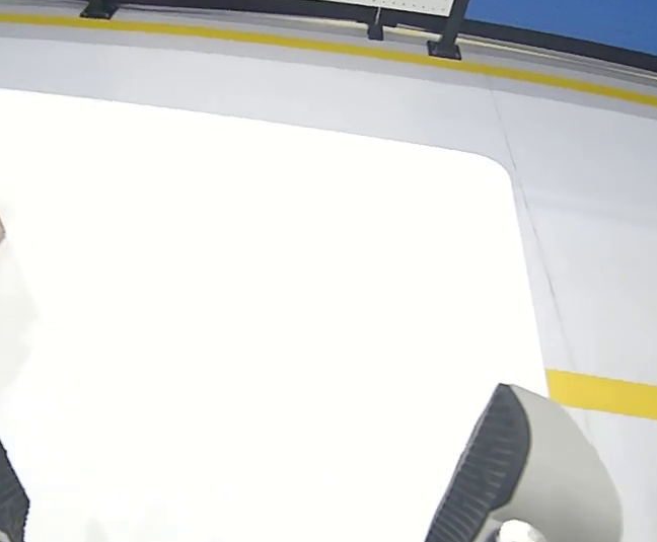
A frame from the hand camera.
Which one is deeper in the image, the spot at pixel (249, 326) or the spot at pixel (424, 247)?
The spot at pixel (424, 247)

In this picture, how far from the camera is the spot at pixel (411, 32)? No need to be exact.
247cm

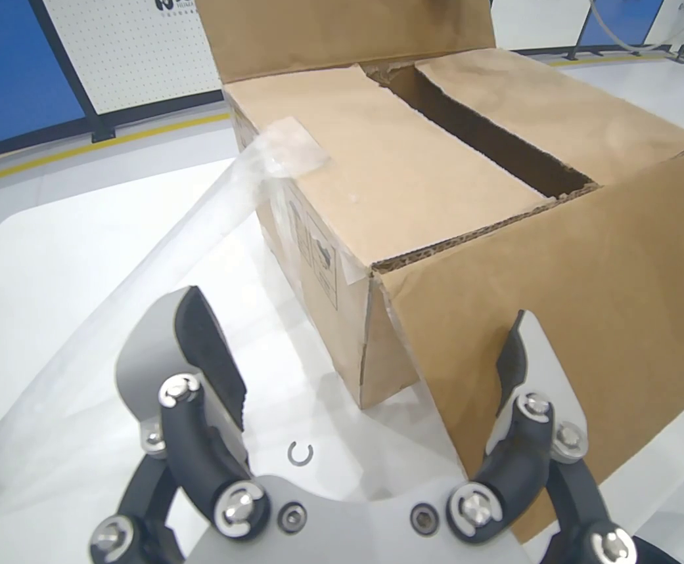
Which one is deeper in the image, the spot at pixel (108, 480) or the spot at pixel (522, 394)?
The spot at pixel (108, 480)

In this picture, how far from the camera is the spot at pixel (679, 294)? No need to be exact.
15cm

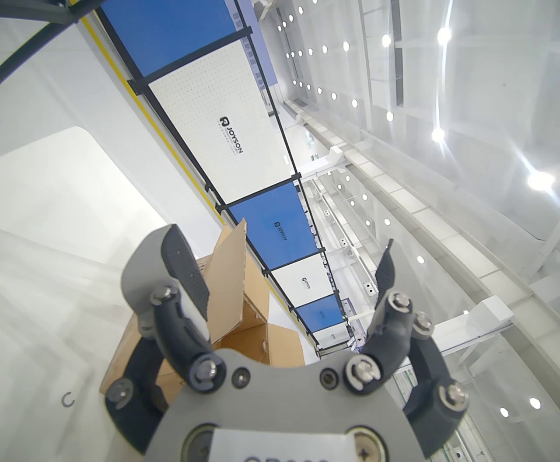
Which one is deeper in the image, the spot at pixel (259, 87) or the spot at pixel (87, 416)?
The spot at pixel (259, 87)

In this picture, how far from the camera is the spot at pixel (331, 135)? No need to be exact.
735cm

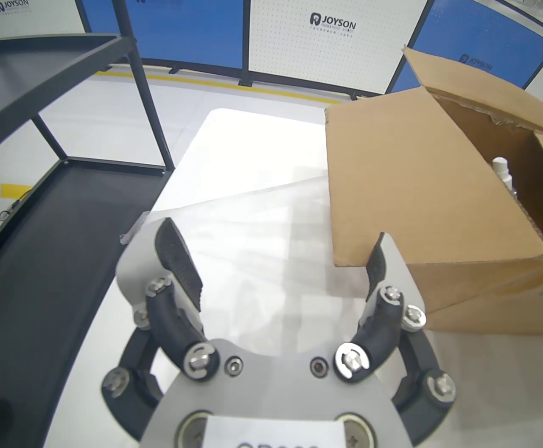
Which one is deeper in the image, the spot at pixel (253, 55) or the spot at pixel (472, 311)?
The spot at pixel (253, 55)

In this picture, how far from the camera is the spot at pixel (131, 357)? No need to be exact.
7cm

